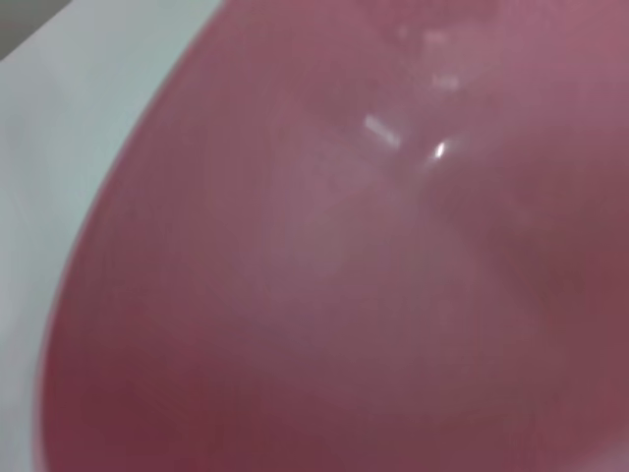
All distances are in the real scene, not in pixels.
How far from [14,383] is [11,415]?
0.020 m

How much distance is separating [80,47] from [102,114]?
4.17 inches

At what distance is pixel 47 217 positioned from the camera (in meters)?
0.435

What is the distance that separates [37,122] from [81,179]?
10.2cm

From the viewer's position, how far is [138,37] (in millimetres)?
506

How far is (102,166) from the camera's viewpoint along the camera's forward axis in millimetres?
437

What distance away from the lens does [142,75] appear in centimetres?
47.5

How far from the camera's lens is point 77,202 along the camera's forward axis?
429 mm

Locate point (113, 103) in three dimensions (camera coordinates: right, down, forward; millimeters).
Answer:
(-164, -105, 473)

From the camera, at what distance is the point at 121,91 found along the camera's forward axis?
18.74 inches

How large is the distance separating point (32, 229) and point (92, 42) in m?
0.193

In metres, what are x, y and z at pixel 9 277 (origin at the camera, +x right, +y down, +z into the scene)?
(-0.217, 0.028, 0.419)

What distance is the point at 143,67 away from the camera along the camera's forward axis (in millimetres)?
480

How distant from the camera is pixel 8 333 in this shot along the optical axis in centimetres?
39.2

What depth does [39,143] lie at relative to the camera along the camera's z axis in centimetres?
48.6

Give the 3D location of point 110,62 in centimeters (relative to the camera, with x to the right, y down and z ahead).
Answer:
(-17.7, -14.7, 50.3)
